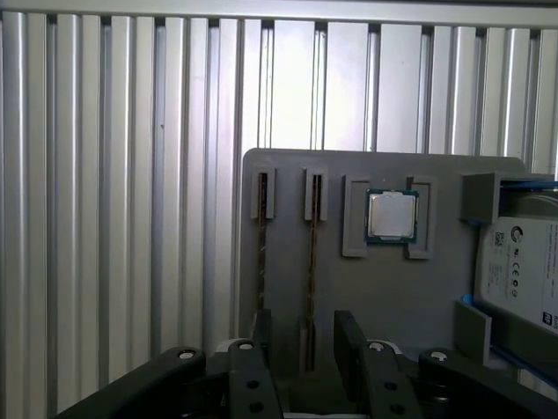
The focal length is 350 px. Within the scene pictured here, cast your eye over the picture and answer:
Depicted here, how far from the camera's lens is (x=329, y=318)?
0.255 m

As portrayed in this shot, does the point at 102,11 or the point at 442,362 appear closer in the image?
the point at 442,362

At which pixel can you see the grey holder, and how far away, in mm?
(428, 298), 255 mm

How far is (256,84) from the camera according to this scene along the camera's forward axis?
256mm

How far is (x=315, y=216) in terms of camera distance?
230mm

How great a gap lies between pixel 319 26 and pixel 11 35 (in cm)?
22.8

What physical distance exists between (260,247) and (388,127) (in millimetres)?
129

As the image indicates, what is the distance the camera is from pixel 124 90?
0.256 metres

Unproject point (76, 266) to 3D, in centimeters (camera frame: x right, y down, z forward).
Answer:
(-15.4, 4.3, 26.1)

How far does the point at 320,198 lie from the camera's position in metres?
0.232

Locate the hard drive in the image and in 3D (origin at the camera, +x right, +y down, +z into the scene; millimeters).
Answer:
[520,272], at (144, 37, 205)

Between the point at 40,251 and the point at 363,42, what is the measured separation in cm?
28.8

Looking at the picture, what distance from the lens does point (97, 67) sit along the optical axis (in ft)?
0.841

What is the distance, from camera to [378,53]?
257mm

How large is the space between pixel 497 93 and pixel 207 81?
0.706ft

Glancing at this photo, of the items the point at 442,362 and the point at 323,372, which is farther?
the point at 323,372

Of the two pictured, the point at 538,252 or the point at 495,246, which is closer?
the point at 538,252

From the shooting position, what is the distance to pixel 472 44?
25.5 cm

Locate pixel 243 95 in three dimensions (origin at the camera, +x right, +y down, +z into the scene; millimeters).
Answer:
(-26, -84, 256)

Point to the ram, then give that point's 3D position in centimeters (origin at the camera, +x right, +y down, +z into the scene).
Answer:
(311,253), at (2.3, 3.2, 25.1)
